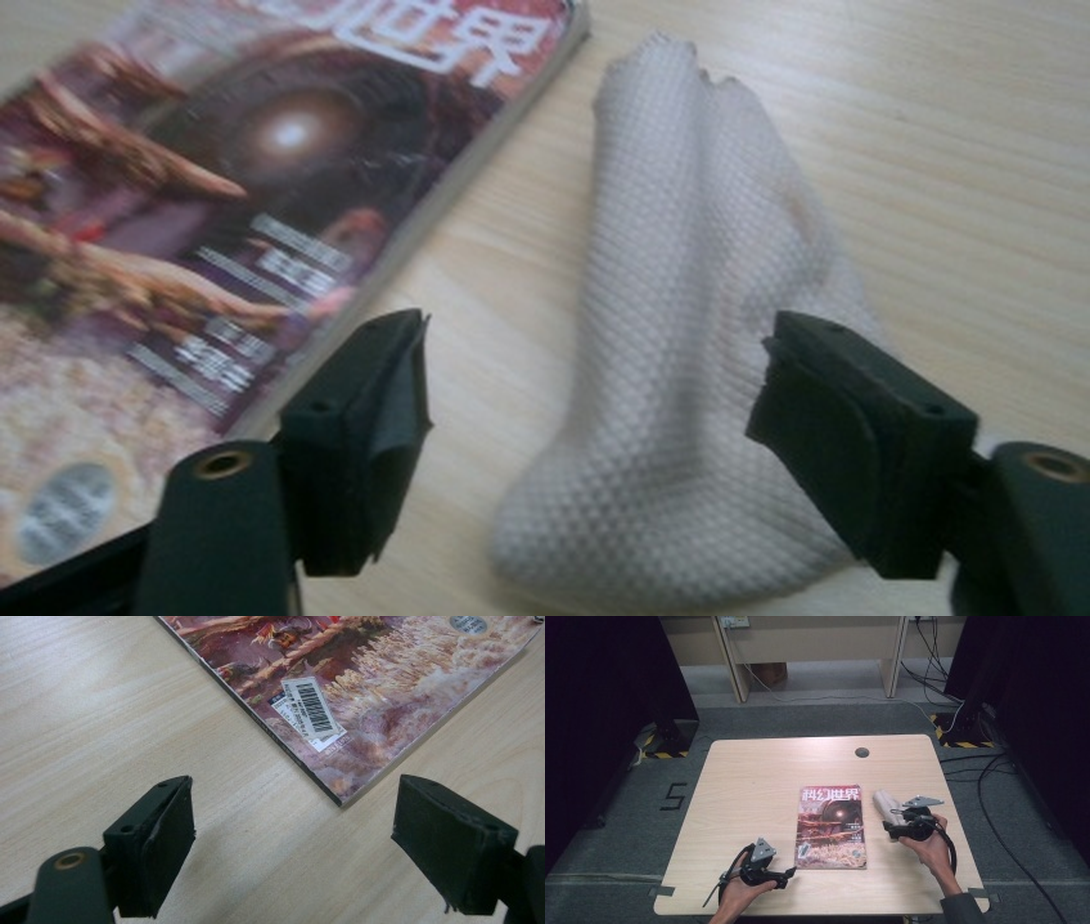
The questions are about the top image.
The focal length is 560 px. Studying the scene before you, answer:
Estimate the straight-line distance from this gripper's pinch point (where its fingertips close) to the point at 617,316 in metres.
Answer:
0.017

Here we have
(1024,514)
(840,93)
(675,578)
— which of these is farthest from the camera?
(840,93)

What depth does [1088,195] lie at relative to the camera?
0.553ft

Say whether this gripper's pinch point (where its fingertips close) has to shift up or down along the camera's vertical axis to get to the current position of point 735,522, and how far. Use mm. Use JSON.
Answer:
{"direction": "down", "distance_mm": 40}

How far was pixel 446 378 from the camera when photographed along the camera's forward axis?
0.501 feet

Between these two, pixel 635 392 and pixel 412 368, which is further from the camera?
pixel 635 392

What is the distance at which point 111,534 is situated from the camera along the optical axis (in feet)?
0.432

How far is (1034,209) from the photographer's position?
0.167 meters

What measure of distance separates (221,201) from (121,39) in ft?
0.370

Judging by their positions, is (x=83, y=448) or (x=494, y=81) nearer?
(x=83, y=448)

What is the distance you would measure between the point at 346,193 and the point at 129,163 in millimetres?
84

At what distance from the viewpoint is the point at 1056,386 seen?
14.2 centimetres

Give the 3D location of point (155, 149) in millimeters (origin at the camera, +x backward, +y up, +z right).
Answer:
(-197, 56, -138)

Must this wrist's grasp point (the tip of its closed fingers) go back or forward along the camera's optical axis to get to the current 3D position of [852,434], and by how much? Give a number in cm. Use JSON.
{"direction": "back", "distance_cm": 4.0}

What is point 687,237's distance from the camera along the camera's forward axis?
5.38 inches

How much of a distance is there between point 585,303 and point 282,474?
0.083 m

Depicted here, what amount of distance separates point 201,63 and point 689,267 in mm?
210

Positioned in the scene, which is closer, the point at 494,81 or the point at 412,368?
the point at 412,368

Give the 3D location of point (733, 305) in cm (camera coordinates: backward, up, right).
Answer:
(-14.3, 0.0, 4.9)

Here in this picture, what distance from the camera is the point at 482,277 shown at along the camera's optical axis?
0.168 m

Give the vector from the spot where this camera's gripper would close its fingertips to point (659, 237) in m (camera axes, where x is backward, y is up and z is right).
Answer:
(-0.022, 0.023, 0.019)

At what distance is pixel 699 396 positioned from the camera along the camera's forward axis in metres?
0.126

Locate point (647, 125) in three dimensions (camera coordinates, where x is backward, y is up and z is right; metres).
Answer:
(-0.149, 0.049, 0.027)

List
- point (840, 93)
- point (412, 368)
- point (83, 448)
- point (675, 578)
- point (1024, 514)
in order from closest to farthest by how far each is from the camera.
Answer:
point (1024, 514)
point (412, 368)
point (675, 578)
point (83, 448)
point (840, 93)

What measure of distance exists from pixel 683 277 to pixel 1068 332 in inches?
4.33

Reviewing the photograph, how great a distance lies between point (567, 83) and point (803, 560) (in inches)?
6.81

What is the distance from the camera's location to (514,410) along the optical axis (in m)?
0.147
